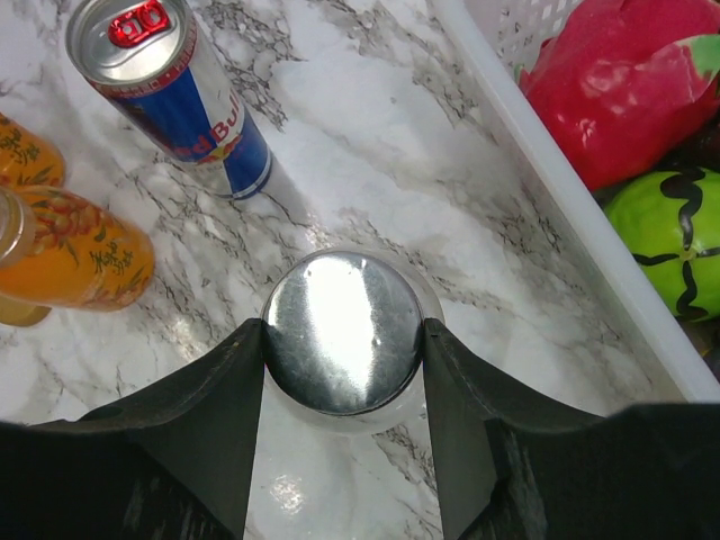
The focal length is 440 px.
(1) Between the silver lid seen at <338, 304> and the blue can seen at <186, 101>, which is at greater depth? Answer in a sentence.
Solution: Looking at the silver lid seen at <338, 304> and the blue can seen at <186, 101>, the one further back is the blue can.
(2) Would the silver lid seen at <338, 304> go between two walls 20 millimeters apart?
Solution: Nope.
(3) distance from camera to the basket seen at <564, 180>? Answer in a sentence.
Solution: The basket seen at <564, 180> appears at a camera distance of 183 millimeters.
